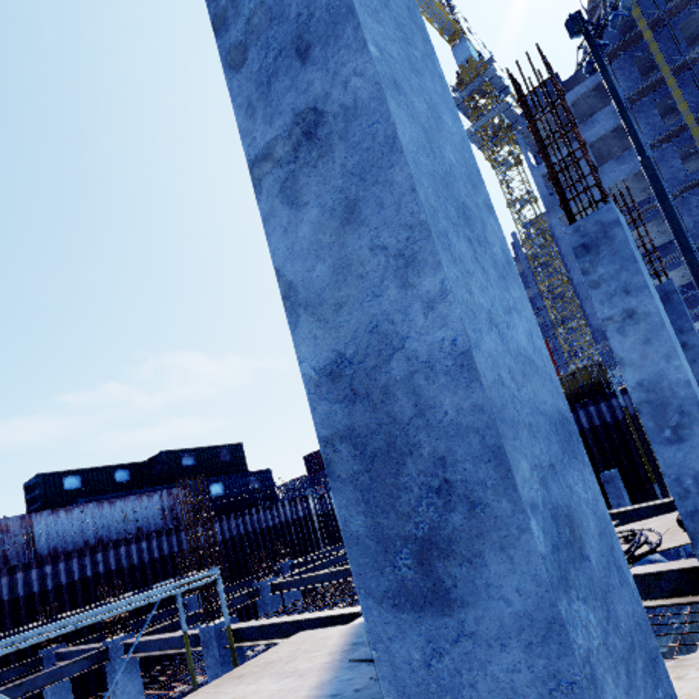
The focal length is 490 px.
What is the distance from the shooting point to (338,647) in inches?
236

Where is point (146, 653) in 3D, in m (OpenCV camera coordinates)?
(-5.15, 7.83, 12.54)

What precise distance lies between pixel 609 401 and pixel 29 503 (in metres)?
32.4

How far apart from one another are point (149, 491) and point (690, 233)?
38574mm

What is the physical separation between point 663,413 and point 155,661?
25391mm

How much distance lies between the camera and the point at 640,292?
5320 millimetres

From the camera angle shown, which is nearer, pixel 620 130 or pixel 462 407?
pixel 462 407

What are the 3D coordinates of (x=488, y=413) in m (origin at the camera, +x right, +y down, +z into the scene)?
(0.35, 0.16, 1.18)

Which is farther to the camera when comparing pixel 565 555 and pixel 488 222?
pixel 488 222

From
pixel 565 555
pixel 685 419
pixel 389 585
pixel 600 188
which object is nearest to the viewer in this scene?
pixel 565 555

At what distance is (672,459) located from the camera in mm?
4958

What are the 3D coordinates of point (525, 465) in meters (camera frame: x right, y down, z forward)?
(0.45, 0.30, 1.19)

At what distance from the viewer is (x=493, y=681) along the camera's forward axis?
111 cm

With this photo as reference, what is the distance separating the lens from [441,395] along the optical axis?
1272mm

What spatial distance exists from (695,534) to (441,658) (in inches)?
200

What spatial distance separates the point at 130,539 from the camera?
23985 millimetres

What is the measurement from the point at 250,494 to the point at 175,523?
17.5 ft

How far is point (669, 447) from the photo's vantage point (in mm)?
4986

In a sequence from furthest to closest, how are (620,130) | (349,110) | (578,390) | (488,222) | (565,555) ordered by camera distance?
1. (620,130)
2. (578,390)
3. (488,222)
4. (349,110)
5. (565,555)

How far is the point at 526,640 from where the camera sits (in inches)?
42.0

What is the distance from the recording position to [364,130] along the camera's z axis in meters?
1.51

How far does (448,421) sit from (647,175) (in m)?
16.6

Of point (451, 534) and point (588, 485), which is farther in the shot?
point (588, 485)
